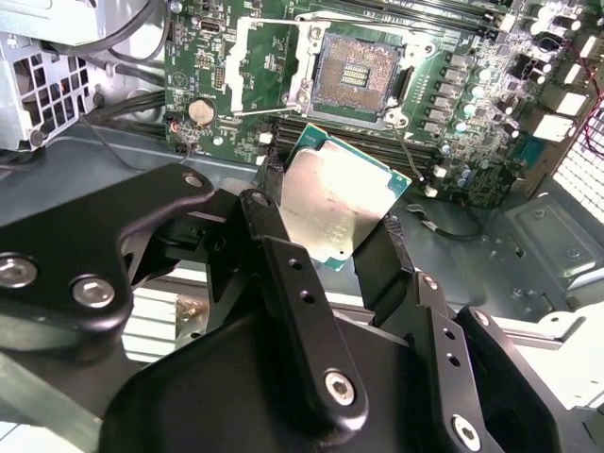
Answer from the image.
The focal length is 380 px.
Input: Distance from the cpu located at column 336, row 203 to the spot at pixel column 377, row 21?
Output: Approximately 7.0 inches.
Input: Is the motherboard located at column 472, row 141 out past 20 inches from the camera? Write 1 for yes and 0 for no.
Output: 0
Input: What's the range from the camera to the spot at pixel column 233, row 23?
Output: Approximately 10.4 inches.
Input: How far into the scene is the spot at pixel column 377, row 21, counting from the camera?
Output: Approximately 10.2 inches.
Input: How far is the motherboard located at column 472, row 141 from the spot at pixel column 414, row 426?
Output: Approximately 11.3 inches.
